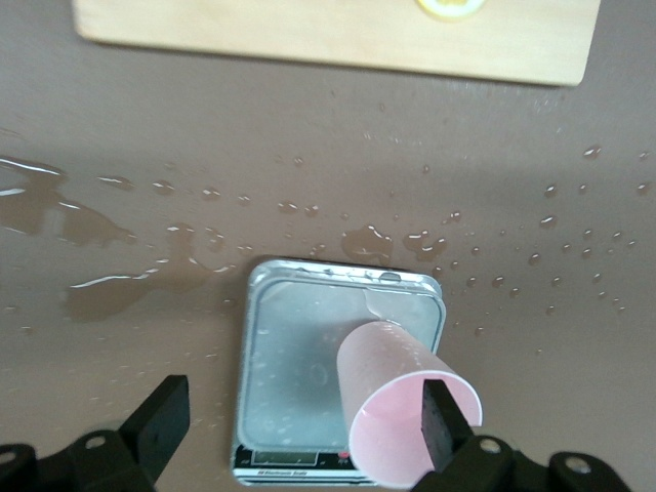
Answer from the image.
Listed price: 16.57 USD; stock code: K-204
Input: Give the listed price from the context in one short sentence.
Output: The listed price is 16.57 USD.
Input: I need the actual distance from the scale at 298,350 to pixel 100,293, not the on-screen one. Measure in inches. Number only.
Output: 6.0
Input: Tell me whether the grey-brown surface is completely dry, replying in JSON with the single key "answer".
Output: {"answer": "no"}
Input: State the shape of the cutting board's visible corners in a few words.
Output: Slightly rounded corners
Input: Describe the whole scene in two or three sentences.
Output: A pale pink cup lies on its side on a small digital scale, with the black gripper fingers at the bottom of the view. The brownish-grey surface around it is dotted with water drops and a few larger puddles. A light wooden board with part of a yellow-rimmed slice on it sits at the top edge.
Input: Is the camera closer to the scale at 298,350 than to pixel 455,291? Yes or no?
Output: yes
